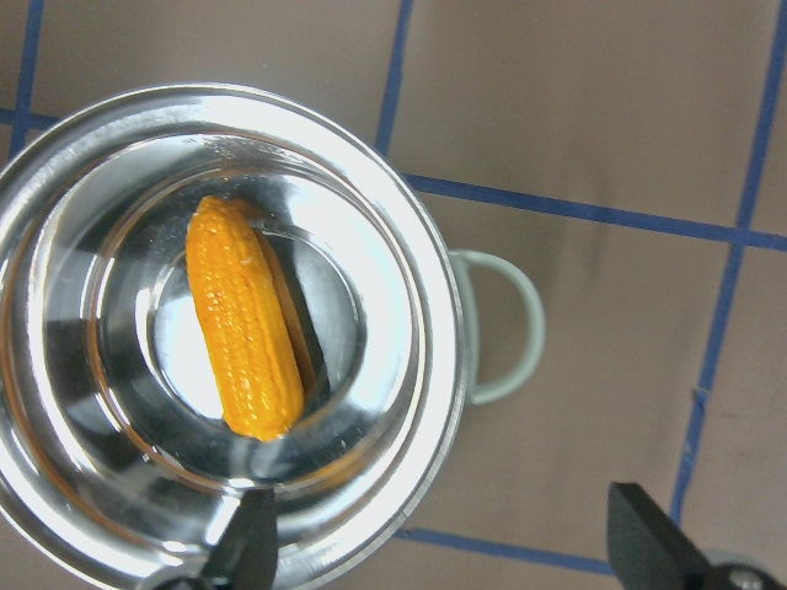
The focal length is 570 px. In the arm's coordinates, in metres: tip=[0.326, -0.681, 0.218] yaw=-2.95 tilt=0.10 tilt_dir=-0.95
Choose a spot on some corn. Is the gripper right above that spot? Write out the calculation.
Corn: at (242, 321)
Going straight down, the gripper lands at: (433, 426)
Gap right in the image ≈ -0.099 m
Gap up in the image ≈ 0.046 m
Image right, in the arm's axes = (cos(yaw), sin(yaw)) = (cos(-2.95), sin(-2.95)) = (-0.982, -0.190)
Image up, in the arm's axes = (-sin(yaw), cos(yaw)) = (0.190, -0.982)
Move = gap right * image right + gap up * image up = -0.099 * (-0.982, -0.190) + 0.046 * (0.190, -0.982) = (0.106, -0.026) m
Goal = tip + move = (0.326, -0.681) + (0.106, -0.026) = (0.432, -0.707) m
Distance to move = sqrt(0.106^2 + (-0.026)^2) = 0.109 m
Lined up (within 0.02 m)? 0.109 >= 0.02, so no
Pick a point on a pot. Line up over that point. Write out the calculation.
Pot: at (432, 318)
Going straight down, the gripper lands at: (433, 426)
Gap right in the image ≈ 0.000 m
Gap up in the image ≈ 0.048 m
Image right, in the arm's axes = (cos(yaw), sin(yaw)) = (cos(-2.95), sin(-2.95)) = (-0.982, -0.190)
Image up, in the arm's axes = (-sin(yaw), cos(yaw)) = (0.190, -0.982)
Move = gap right * image right + gap up * image up = 0.000 * (-0.982, -0.190) + 0.048 * (0.190, -0.982) = (0.009, -0.047) m
Goal = tip + move = (0.326, -0.681) + (0.009, -0.047) = (0.335, -0.728) m
Distance to move = sqrt(0.009^2 + (-0.047)^2) = 0.048 m
Lined up before moving (within 0.02 m)? 0.048 >= 0.02, so no
